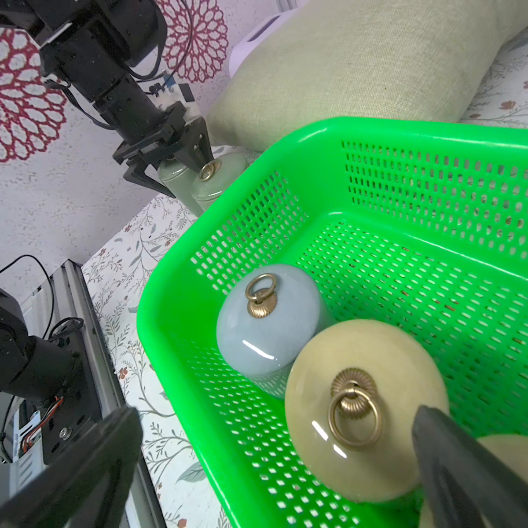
Against the blue-grey tea canister seen at (269, 320), is the green basket seen at (452, 133) positioned right or left in this shot? Right.
Where is the green basket seen at (452, 133) vertically in the frame compared to the blue-grey tea canister seen at (269, 320), up or down? Up.
